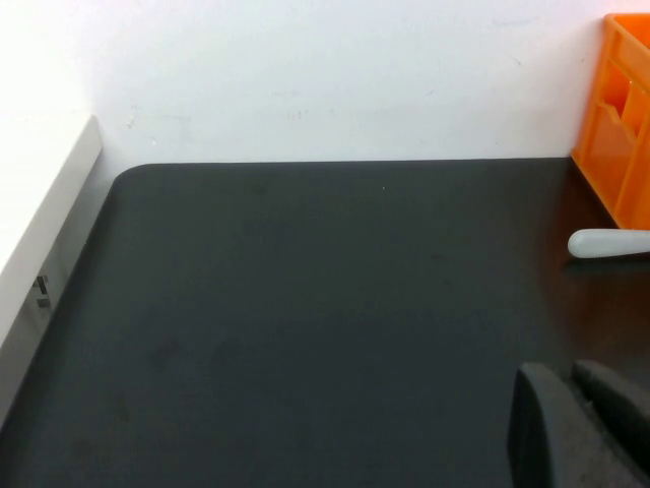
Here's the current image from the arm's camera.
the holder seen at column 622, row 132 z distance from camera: 48 centimeters.
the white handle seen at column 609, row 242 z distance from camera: 45 centimeters.
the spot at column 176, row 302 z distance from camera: 42 centimeters.
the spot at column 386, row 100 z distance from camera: 54 centimeters.
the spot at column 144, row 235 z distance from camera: 48 centimeters.
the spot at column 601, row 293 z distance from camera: 42 centimeters.
